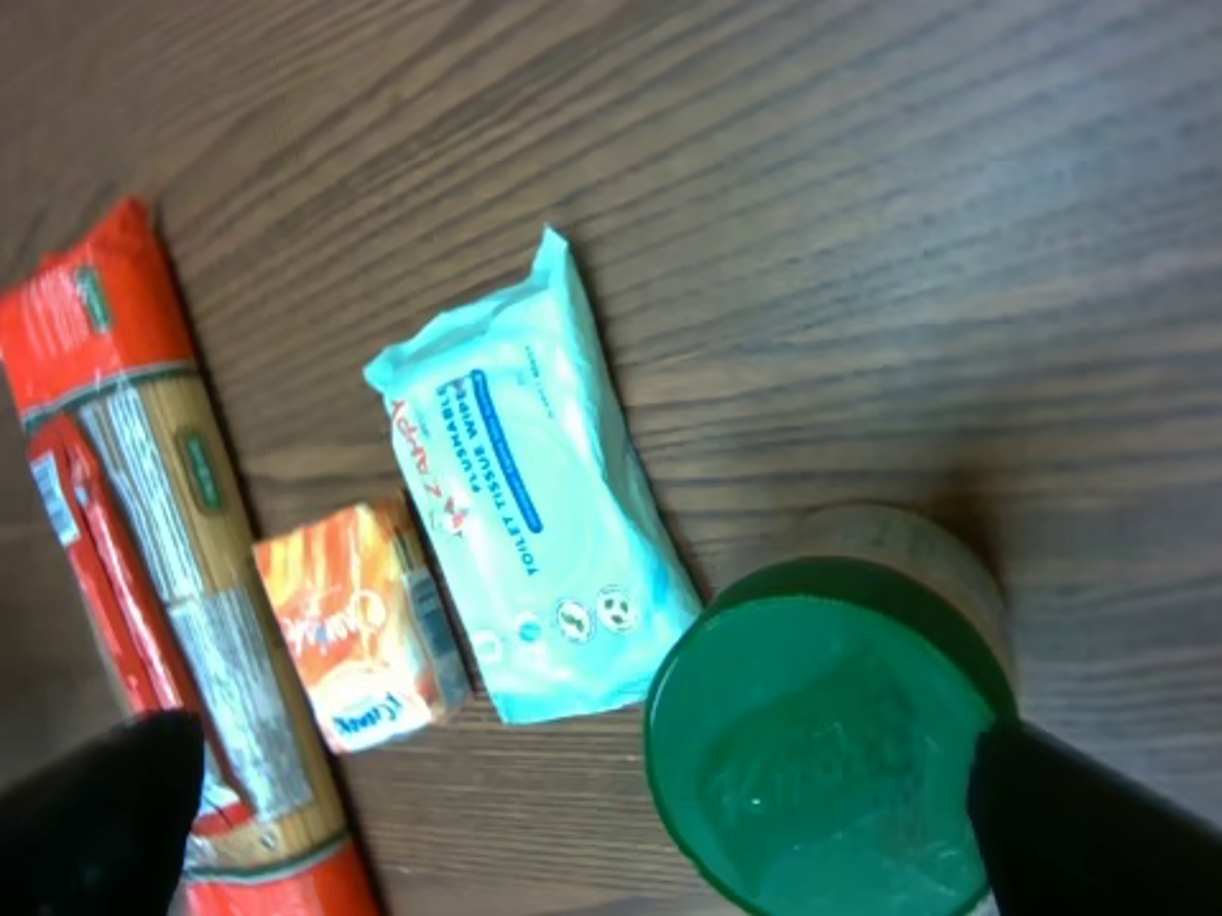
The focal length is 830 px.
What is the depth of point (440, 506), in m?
0.246
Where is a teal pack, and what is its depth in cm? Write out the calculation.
Position in the image: (577, 600)
Endpoints: (465, 307), (612, 707)
Size in pixels = √((612 − 465)² + (707 − 307)²) = 426 px
Actual size ≈ 12.5 cm
Distance from the camera = focal length × actual size ÷ size in pixels = 830 × 12.5 ÷ 426 = 24.4 cm
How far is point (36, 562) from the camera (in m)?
0.378
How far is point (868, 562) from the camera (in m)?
0.155
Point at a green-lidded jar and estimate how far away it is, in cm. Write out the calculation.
Position in the image: (838, 677)
Endpoints: (646, 710), (1014, 710)
Size in pixels = 1014 − 646 = 368 px
Actual size ≈ 6.3 cm
Distance from the camera = focal length × actual size ÷ size in pixels = 830 × 6.3 ÷ 368 = 14.2 cm
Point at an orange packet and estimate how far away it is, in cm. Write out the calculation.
Position in the image: (350, 583)
Endpoints: (324, 519), (407, 733)
Size in pixels = √((407 − 324)² + (733 − 519)²) = 230 px
Actual size ≈ 7.3 cm
Distance from the camera = focal length × actual size ÷ size in pixels = 830 × 7.3 ÷ 230 = 26.3 cm
